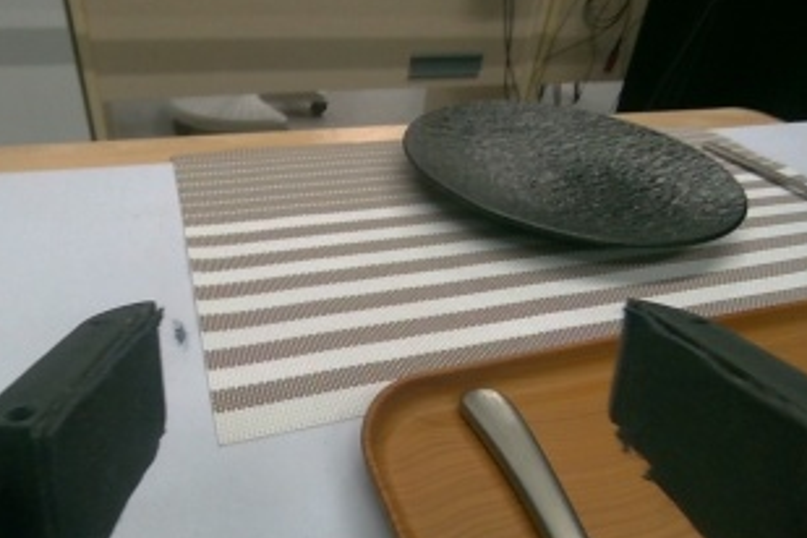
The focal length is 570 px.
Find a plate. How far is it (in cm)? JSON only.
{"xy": [570, 173], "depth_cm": 37.5}
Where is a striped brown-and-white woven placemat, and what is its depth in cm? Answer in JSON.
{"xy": [366, 288], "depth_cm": 27.4}
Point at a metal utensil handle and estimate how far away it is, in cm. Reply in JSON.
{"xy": [497, 421], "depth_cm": 20.0}
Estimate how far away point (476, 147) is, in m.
0.394
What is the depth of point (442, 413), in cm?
20.8
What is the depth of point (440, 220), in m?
0.332
